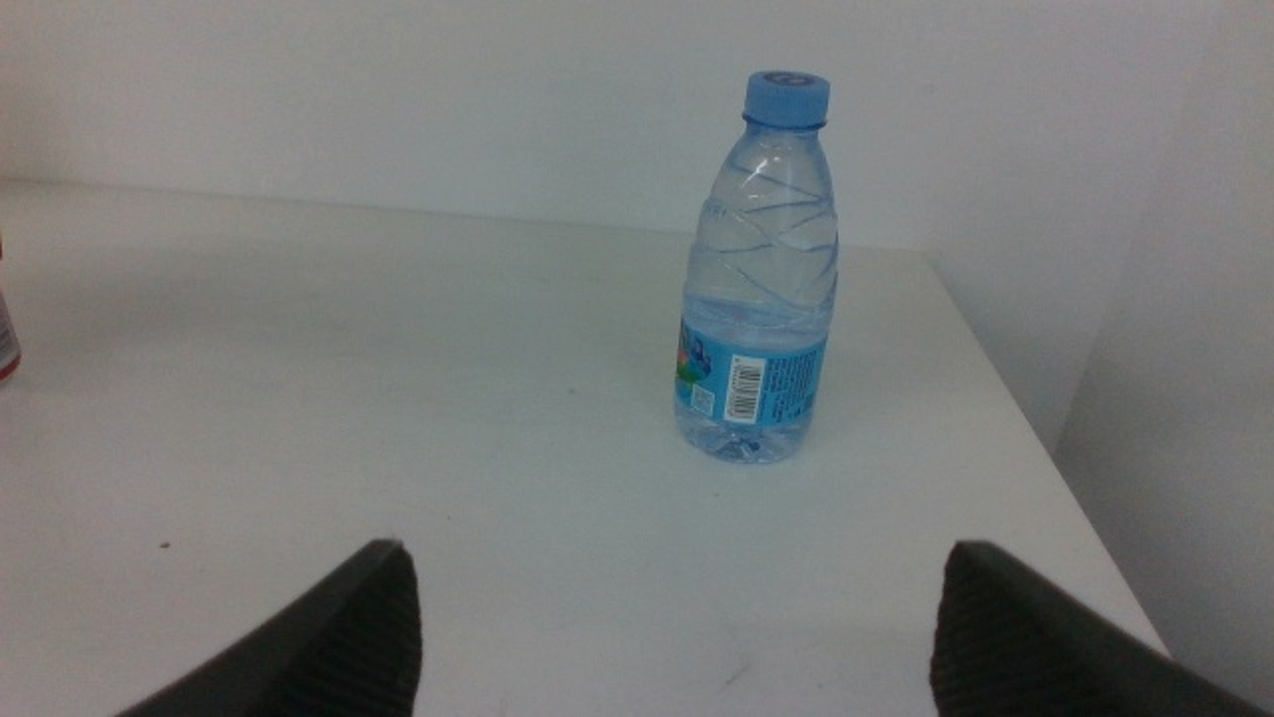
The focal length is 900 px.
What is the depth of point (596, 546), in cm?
36.0
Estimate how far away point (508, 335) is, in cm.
49.5
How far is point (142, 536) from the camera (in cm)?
34.1
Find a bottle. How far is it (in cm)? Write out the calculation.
Location: (759, 297)
Opposite edges: (739, 460), (785, 72)
Span in the image = √((785 - 739)² + (460 - 72)²) = 391 px
Actual span ≈ 16.8 cm
Depth = focal length · actual span / span in the image = 900 · 16.8 / 391 = 38.7 cm
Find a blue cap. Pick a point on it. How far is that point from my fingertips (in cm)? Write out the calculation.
Where the fingertips would meet: pixel (687, 596), depth ≈ 11.9 cm
Blue cap: pixel (785, 102), depth ≈ 34.9 cm
Ahead = object depth - fingertip depth = 34.9 - 11.9 = 23.0 cm
Right of the fingertips ≈ 5.0 cm
Down from the fingertips ≈ -13.0 cm
Distance = √(ahead² + right² + down²) = √(23.0² + 5.0² + (-13.0)²) = 26.9 cm
